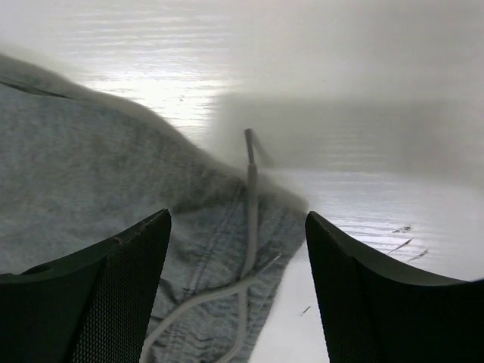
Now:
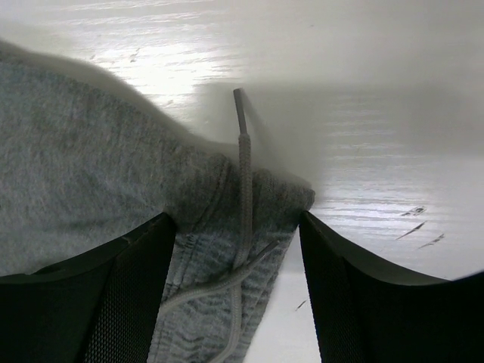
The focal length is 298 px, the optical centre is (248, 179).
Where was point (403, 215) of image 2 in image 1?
[394, 232]
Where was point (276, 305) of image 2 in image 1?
[283, 310]
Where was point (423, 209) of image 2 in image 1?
[410, 228]
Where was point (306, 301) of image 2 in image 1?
[311, 305]
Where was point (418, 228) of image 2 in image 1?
[406, 244]
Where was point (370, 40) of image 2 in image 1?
[367, 91]
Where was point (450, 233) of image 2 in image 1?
[433, 249]
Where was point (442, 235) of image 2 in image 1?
[427, 250]
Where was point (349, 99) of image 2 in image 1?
[350, 136]
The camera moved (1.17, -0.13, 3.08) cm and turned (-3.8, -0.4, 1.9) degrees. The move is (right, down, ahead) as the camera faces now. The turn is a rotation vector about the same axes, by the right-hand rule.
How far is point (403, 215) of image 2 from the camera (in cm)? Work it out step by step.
Match in image 1: (394, 232)
Lens distortion: small
Corrected for the turn = (394, 232) rotated by (3.8, 0.4, -1.9) degrees = (397, 207)
Parallax in y = 207 − 215 = -8 px, too small to triangulate
Depth by eye ≈ 15.7 cm
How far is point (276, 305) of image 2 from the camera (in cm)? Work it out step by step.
Match in image 1: (283, 310)
Lens distortion: small
Corrected for the turn = (283, 310) rotated by (3.8, 0.4, -1.9) degrees = (288, 286)
Parallax in y = 286 − 305 = -19 px
Pixels from centre = 286 − 179 = 107 px
Depth = (focal length × move down − pixels from centre × move ahead) ÷ parallax = (298 × (-0.13) − 107 × 3.08) ÷ (-19) = (-38.74 − 329.56) ÷ (-19) = -368.3 ÷ (-19) = 19.4 cm
